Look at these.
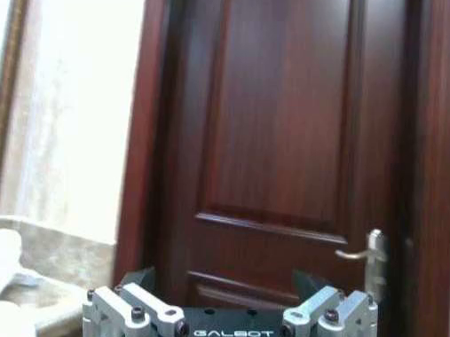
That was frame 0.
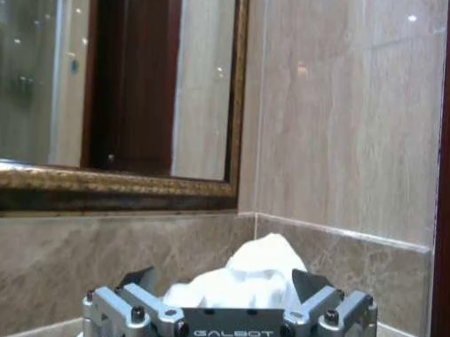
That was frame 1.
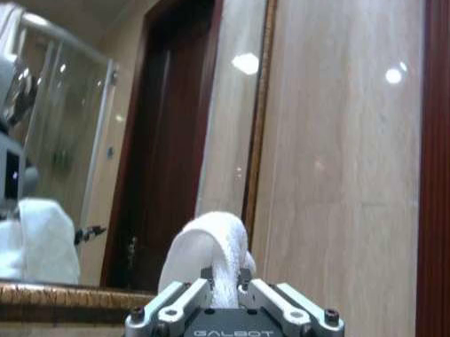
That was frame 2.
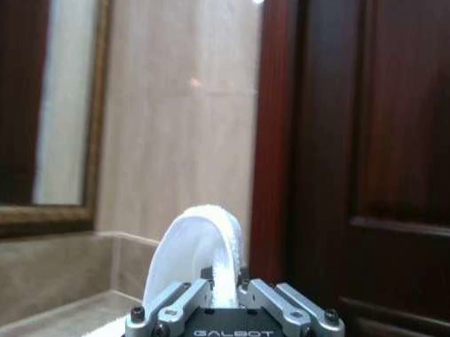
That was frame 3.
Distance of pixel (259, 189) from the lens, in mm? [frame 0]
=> approximately 844 millimetres
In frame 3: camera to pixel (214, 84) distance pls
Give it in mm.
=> approximately 752 millimetres
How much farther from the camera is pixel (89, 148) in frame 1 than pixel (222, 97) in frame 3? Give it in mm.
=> 672 millimetres
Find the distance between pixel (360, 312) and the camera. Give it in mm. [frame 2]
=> approximately 654 millimetres
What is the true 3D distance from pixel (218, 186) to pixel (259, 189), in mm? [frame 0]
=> approximately 122 millimetres
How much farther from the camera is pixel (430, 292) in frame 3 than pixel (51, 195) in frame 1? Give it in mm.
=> 211 millimetres
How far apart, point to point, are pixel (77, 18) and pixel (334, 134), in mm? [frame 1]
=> approximately 1547 millimetres
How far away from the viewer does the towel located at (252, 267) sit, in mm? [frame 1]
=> approximately 456 millimetres
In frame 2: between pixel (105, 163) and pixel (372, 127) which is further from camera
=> pixel (105, 163)
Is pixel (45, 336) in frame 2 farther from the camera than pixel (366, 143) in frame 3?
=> no
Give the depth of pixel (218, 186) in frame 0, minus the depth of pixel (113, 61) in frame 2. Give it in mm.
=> -1227 millimetres
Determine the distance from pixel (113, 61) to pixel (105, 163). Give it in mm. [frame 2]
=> approximately 619 millimetres
